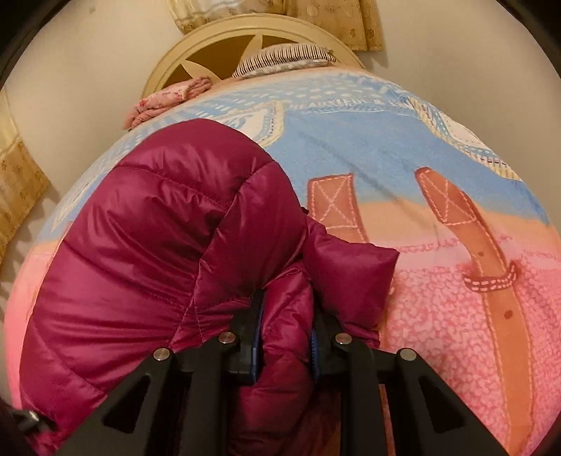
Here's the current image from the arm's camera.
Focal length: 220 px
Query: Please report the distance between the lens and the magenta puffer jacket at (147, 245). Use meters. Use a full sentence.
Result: The magenta puffer jacket at (147, 245) lies at roughly 0.076 m from the camera.
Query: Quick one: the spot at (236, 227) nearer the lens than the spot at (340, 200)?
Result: yes
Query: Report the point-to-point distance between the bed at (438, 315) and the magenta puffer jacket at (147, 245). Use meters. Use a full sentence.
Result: The direct distance between the bed at (438, 315) and the magenta puffer jacket at (147, 245) works out to 0.157 m.
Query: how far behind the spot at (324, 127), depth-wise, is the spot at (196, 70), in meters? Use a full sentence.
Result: Seen from the camera, the spot at (196, 70) lies further off than the spot at (324, 127) by about 0.895 m.
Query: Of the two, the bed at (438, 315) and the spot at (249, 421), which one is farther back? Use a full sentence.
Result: Of the bed at (438, 315) and the spot at (249, 421), the more distant from the viewpoint is the bed at (438, 315).
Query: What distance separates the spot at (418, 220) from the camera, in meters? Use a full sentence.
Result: Looking through the camera, the spot at (418, 220) is about 0.149 m away.
